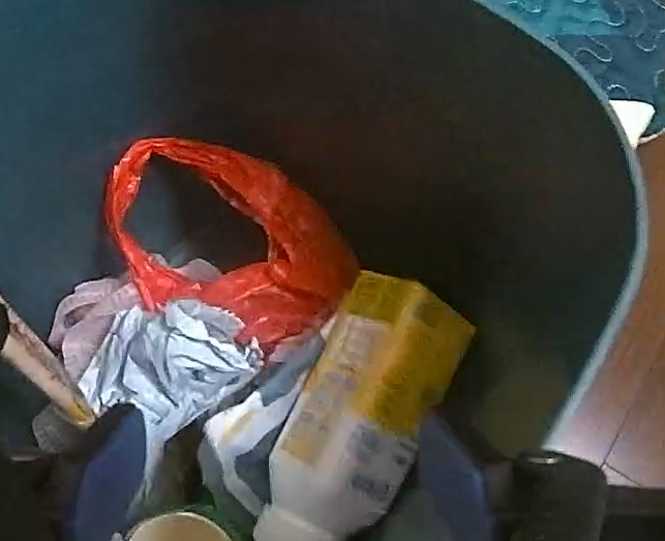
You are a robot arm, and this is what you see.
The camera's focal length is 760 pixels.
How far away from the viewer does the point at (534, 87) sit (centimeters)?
21.2 cm.

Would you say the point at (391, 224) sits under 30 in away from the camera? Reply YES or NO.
YES.

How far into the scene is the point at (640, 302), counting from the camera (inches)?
34.3 in.

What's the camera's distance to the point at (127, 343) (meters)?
0.326 m.

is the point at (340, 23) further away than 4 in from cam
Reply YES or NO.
YES.

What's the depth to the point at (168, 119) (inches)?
13.9 in.

